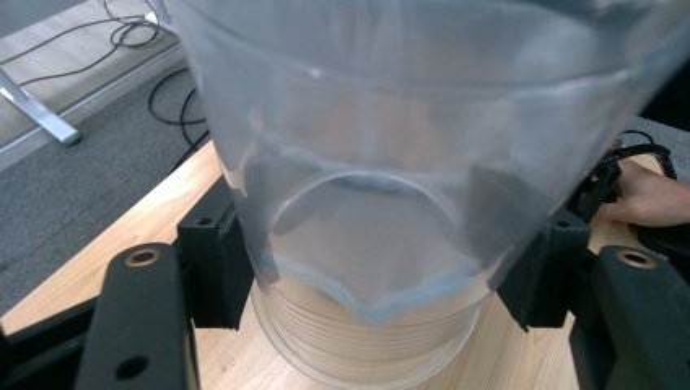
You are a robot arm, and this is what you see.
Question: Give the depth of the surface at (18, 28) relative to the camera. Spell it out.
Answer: One hundred thirty-seven centimetres.

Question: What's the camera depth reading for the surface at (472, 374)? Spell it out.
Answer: Thirty-five centimetres.

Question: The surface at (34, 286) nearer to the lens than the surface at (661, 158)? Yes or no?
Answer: No.

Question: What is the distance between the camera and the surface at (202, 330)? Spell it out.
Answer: Thirty-eight centimetres.

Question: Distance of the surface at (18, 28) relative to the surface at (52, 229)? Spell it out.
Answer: Eighty-six centimetres.

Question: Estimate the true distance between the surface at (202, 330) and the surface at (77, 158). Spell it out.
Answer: One hundred thirty-one centimetres.

